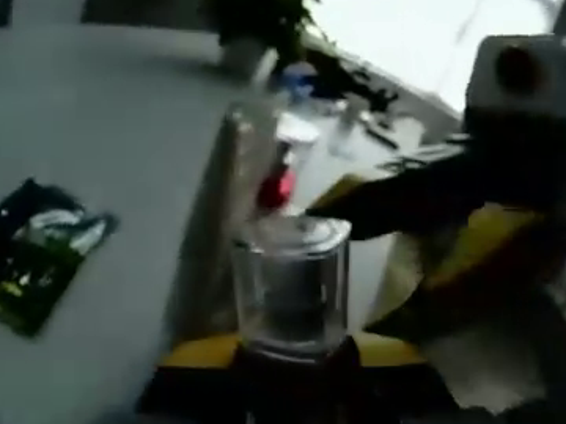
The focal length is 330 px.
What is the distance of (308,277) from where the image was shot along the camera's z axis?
8.7 centimetres

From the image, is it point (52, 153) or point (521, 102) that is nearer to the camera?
point (521, 102)

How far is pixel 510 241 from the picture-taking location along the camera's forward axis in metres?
0.082

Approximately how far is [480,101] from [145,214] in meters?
0.310

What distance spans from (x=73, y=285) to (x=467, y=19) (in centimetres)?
240.7

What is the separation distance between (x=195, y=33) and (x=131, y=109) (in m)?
1.108

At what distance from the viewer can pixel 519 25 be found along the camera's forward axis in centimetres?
154.9

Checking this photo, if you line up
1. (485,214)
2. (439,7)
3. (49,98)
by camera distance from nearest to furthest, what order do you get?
(485,214)
(49,98)
(439,7)

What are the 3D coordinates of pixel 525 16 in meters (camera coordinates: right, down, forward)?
(1.633, -1.275, 1.498)

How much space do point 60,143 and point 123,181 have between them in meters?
0.113

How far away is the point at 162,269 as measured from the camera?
28.0cm

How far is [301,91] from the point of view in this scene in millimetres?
899

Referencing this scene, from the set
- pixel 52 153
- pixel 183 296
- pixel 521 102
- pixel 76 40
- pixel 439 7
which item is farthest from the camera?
pixel 439 7

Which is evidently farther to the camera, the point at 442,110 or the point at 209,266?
the point at 442,110

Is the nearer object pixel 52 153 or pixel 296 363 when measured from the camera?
pixel 296 363

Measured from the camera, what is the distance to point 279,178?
0.663 feet

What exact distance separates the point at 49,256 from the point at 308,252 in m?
0.248

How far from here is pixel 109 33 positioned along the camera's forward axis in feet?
2.891

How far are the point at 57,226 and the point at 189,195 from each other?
0.163 m

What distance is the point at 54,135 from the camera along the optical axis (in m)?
0.357

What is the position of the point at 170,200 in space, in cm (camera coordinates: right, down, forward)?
(-12.6, -1.2, 36.1)

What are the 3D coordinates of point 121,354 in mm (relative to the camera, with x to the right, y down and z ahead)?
(-112, 101, 200)

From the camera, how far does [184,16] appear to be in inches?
89.94
